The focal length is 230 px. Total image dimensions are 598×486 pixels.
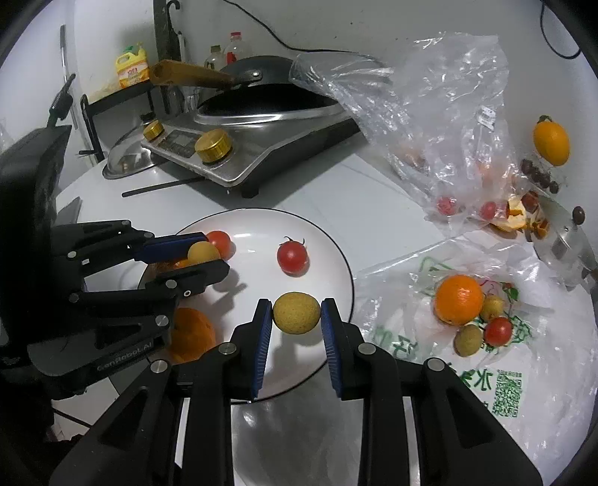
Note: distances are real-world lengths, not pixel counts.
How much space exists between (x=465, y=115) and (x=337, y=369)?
0.31 meters

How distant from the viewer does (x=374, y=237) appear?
0.793ft

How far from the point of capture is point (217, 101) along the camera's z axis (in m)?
0.35

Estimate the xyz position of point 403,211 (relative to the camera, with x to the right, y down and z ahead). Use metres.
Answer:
(0.140, -0.042, 0.273)

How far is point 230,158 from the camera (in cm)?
22.6

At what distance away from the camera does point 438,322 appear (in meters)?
0.17

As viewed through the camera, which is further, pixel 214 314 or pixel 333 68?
pixel 333 68

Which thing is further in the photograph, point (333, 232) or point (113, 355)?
point (333, 232)

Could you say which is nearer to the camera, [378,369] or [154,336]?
[378,369]

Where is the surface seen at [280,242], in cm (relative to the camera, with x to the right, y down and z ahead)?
(-1.4, -0.2, 21.7)

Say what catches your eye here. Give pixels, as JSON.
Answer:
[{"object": "steel lid", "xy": [568, 243]}, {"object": "tomato", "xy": [498, 332]}, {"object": "printed bag", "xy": [505, 381]}, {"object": "yellow-orange fruit", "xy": [552, 140]}]

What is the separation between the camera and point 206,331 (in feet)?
0.46

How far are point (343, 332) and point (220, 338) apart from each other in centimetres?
11.1

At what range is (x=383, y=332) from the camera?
0.17 meters

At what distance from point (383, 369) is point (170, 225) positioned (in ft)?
0.93

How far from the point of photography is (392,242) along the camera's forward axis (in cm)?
23.6

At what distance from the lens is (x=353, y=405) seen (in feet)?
0.42

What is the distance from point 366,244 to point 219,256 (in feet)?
0.49
